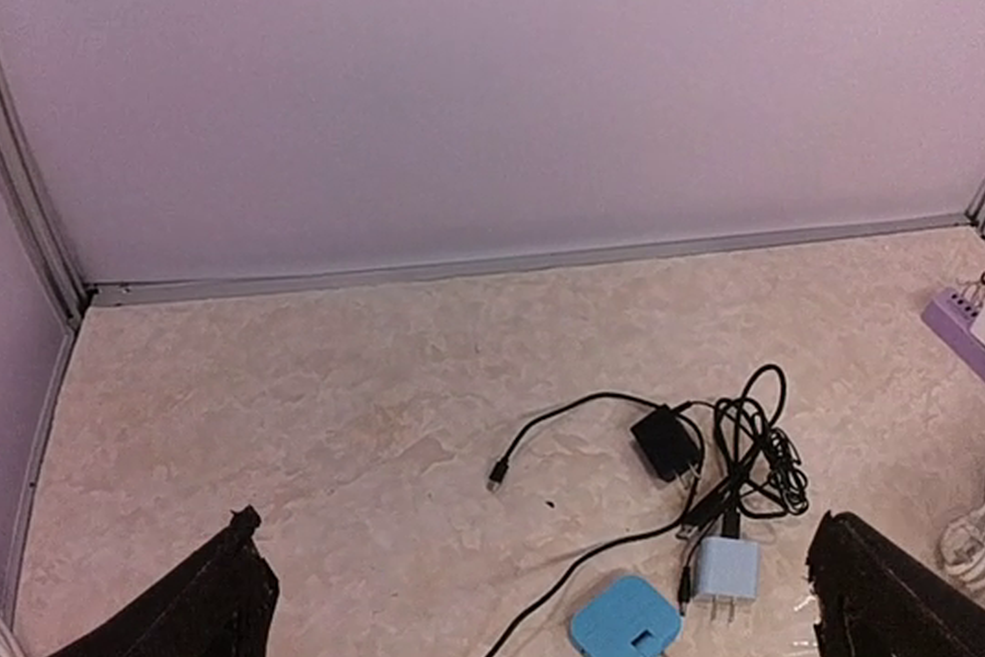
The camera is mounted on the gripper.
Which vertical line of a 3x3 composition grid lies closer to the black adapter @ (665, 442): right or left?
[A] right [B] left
A
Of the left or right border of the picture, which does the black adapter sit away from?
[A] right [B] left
B
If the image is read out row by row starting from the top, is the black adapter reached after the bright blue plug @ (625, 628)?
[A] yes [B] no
B
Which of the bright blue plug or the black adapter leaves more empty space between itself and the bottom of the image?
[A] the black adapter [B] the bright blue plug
A
